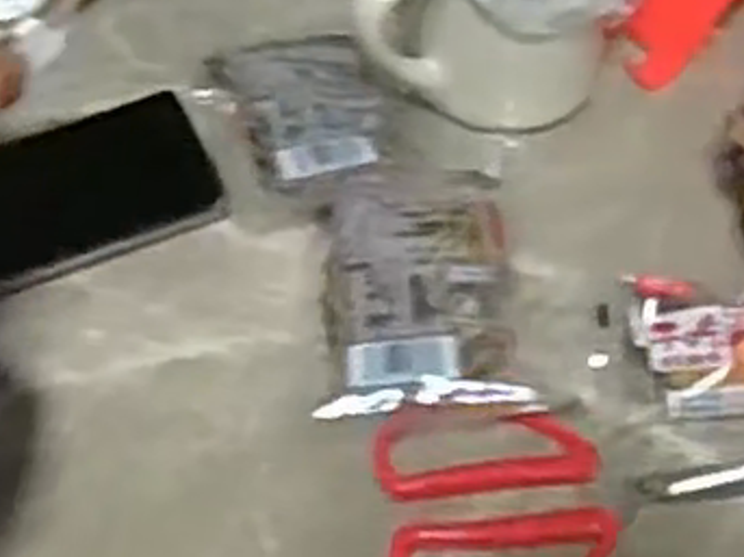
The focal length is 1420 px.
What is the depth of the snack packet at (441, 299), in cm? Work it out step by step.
Edges: (426, 176), (426, 403)
Physical span ~ 7.9 cm
Span in the image = 403 - 176 = 227 px
Depth = focal length * physical span / span in the image = 1420 * 7.9 / 227 = 49.4 cm
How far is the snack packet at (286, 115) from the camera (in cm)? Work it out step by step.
Edges: (241, 135), (381, 78)
Physical span ~ 6.1 cm
Span in the image = sqrt((381 - 241)**2 + (135 - 78)**2) = 151 px
Depth = focal length * physical span / span in the image = 1420 * 6.1 / 151 = 57.4 cm
